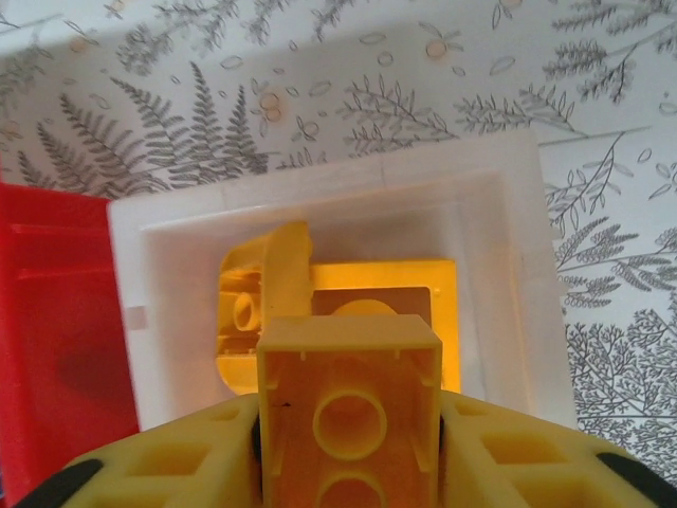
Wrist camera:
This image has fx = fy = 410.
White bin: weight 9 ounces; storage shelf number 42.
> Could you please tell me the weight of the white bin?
The white bin weighs 9 ounces.
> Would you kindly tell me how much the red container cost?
Sorry, the photo can't tell me that.
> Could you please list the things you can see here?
I can see a gripper holding a yellow-orange plastic block, a white bin with more yellow pieces in it, part of a red container, and a surface with a printed plant pattern.
> Checking: how far is the white bin @ (318, 180) from my camera right now?
11.1 cm
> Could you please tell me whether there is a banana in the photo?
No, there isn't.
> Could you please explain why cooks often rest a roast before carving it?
Resting lets the juices settle back into the meat, so fewer run out when it is carved.
